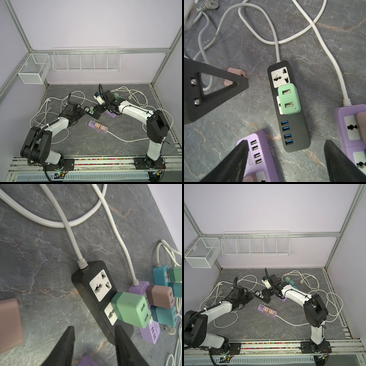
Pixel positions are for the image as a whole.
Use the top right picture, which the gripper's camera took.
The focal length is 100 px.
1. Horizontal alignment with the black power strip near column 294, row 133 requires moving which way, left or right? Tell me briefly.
The black power strip near column 294, row 133? right.
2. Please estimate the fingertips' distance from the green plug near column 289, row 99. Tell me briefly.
About 6.4 cm straight-line.
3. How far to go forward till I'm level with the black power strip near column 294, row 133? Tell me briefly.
Roughly 6.5 cm ahead of the tips.
